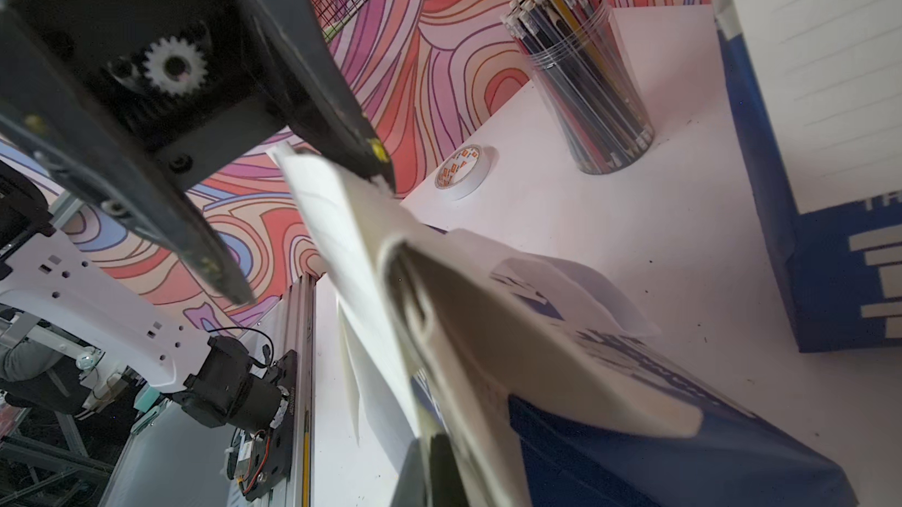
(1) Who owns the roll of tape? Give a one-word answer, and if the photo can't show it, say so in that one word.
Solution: Unknown
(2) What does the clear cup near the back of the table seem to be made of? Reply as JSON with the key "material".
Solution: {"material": "plastic"}
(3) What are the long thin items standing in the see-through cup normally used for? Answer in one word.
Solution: Writing
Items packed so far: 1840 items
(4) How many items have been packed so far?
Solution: So far, 1840 items have been packed.
